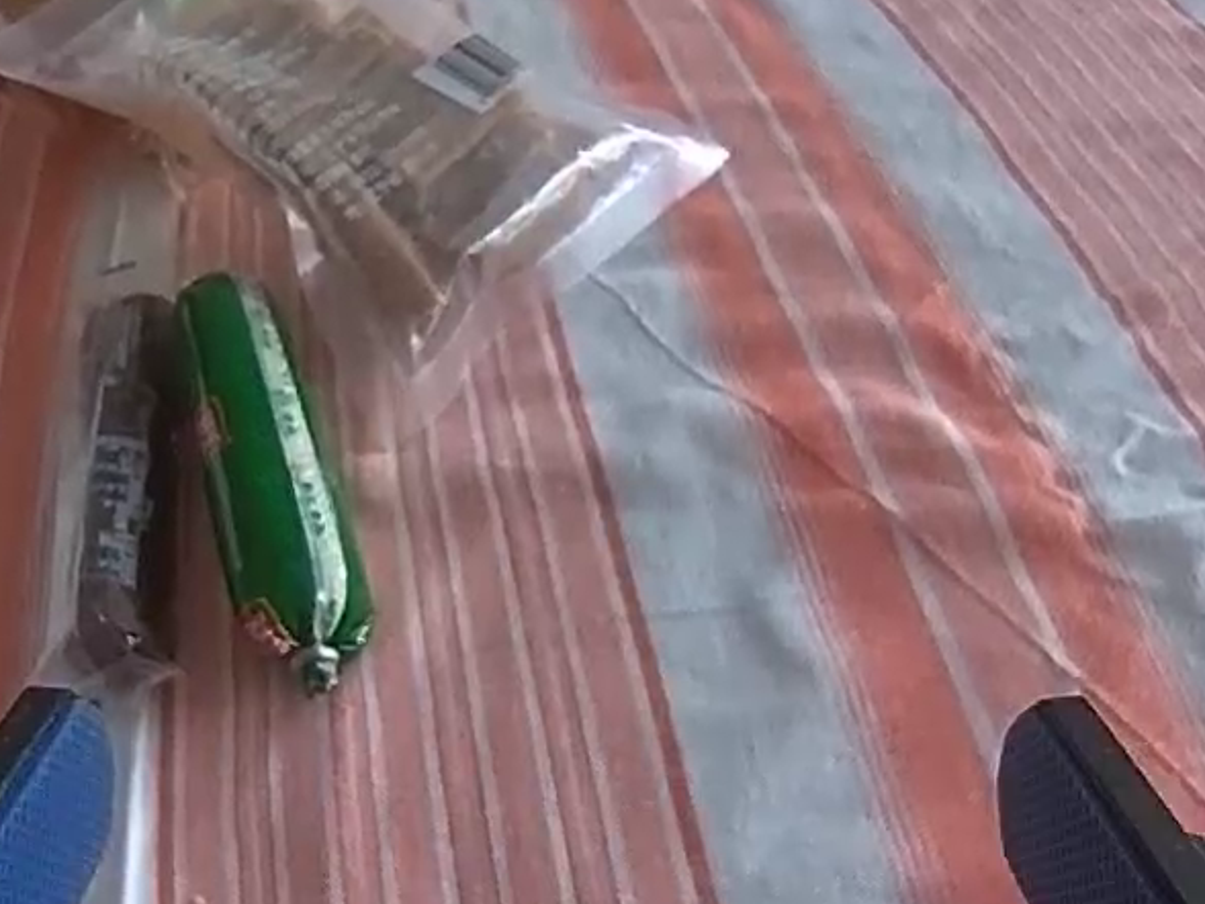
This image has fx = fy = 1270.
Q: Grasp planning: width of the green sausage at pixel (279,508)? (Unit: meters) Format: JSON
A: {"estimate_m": 0.024}
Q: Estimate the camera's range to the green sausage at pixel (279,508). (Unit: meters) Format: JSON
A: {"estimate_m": 0.207}
